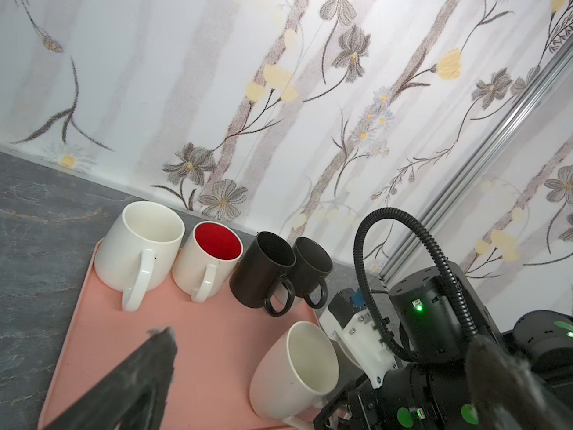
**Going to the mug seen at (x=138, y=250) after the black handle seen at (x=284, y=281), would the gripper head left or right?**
left

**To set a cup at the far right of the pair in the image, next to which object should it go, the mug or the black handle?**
the black handle

